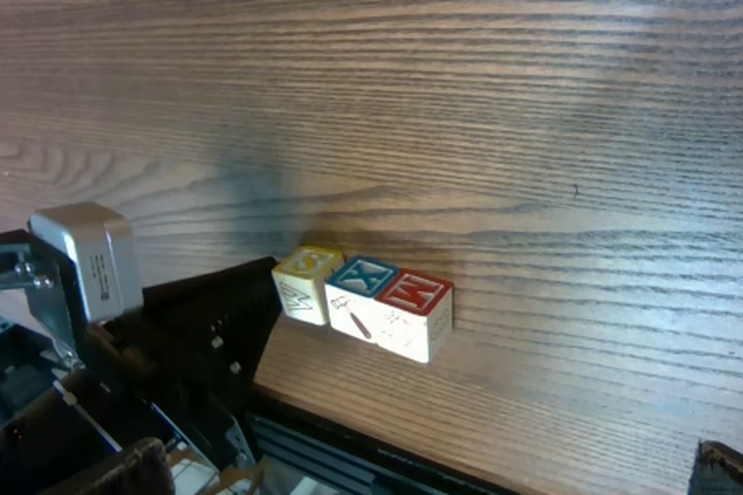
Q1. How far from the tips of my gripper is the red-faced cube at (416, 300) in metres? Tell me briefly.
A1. My estimate: 0.165 m.

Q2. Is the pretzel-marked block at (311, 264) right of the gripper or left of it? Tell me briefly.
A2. Pretty sure it's left.

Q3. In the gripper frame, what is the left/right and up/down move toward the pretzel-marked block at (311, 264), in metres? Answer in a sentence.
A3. Move the gripper 0.064 m to the left and 0.046 m down.

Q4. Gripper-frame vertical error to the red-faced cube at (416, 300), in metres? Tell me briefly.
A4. Go 0.048 m down.

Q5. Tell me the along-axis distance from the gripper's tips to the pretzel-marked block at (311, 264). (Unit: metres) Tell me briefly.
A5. 0.195 m.

